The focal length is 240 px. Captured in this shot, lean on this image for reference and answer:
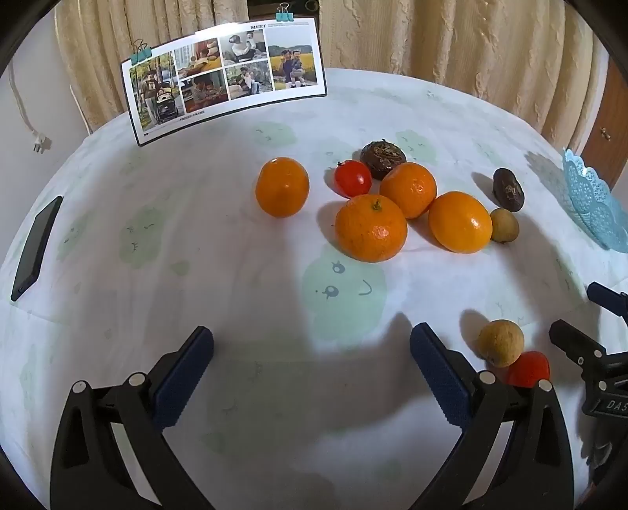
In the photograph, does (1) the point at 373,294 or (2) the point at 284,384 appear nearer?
(2) the point at 284,384

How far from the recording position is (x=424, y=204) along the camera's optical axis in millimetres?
137

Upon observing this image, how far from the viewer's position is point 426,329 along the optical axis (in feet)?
0.318

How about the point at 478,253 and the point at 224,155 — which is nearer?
the point at 478,253

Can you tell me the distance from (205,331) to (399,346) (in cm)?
9.4

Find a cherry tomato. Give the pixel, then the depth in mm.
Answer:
(352,179), 156 mm

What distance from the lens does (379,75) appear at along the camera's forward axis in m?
0.349

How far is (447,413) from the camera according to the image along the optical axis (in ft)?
0.209

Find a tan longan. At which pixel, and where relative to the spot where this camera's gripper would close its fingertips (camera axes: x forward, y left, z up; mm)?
(504, 224), offset (2, -140, 60)

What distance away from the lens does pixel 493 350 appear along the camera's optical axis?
90mm

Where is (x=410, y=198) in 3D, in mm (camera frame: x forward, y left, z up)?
(136, -61, 37)

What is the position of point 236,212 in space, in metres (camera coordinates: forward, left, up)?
(0.162, 0.053, 0.033)

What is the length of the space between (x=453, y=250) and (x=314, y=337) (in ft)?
0.329

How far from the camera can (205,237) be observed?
0.150 m

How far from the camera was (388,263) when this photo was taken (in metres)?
0.136

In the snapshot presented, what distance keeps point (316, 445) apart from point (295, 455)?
0.035 feet

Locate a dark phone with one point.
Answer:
(35, 247)

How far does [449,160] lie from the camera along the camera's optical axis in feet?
0.681

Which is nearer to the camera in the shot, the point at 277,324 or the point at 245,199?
the point at 277,324

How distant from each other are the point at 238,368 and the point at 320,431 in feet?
0.160

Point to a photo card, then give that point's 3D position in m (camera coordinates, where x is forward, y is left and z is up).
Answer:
(228, 79), at (0.252, 0.116, 0.251)

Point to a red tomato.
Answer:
(528, 369)
